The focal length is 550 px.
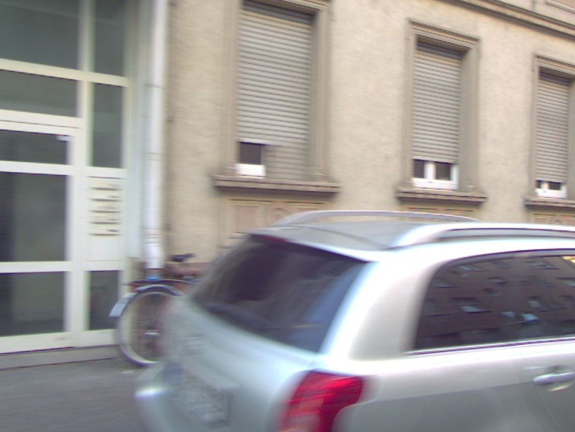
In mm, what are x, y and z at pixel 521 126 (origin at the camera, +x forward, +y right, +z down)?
(8219, 3479, -1275)

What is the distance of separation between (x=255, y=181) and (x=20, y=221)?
10.0 feet

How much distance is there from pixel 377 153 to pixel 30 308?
4639mm

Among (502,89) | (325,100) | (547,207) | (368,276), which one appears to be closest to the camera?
(368,276)

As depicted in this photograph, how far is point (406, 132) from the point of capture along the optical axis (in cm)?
719

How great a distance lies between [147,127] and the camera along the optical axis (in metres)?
5.35

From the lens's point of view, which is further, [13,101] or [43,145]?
[43,145]

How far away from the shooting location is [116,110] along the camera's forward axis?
5.98m

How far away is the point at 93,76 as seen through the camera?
5.52m

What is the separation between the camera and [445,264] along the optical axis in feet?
7.47

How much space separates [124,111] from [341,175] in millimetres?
2558

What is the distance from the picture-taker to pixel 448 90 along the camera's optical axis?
771 cm

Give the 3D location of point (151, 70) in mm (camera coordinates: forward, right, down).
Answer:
(5397, -1317, -1353)

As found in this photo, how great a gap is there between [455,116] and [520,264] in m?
5.54

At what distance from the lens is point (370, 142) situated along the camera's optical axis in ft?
22.5

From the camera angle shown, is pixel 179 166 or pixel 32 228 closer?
pixel 179 166

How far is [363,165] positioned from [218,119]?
194cm

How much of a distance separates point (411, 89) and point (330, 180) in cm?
183

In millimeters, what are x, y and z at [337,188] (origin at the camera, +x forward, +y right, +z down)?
(6431, 579, -303)

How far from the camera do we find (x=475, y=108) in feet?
25.4

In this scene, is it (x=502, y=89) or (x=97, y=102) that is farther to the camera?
(x=502, y=89)

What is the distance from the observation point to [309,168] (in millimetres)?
6529

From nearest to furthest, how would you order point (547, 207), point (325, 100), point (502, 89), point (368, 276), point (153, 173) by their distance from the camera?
1. point (368, 276)
2. point (153, 173)
3. point (325, 100)
4. point (502, 89)
5. point (547, 207)
